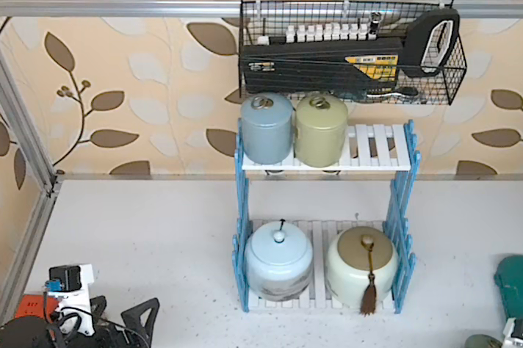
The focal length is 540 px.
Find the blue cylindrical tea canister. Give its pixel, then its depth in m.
(267, 118), 0.812 m
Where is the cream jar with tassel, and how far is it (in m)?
(361, 259), 0.937 m
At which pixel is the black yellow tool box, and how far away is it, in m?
(342, 66), 0.840 m
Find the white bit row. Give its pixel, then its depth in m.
(333, 31), 0.844 m
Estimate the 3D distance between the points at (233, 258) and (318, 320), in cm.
21.7
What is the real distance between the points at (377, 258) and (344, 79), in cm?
30.7
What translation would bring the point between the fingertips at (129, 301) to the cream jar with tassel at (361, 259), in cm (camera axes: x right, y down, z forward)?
36.3, -5.4, 14.5
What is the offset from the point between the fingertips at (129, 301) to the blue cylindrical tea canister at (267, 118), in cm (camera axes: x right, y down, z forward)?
20.2, -27.2, 2.1
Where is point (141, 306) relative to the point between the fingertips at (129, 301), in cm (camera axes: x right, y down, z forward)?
3.3, -0.1, -6.4
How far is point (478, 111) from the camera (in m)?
1.125
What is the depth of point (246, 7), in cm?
91.9
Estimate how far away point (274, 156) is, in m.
0.875
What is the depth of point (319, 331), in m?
0.989
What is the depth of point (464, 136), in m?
1.183
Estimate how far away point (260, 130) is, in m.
0.819
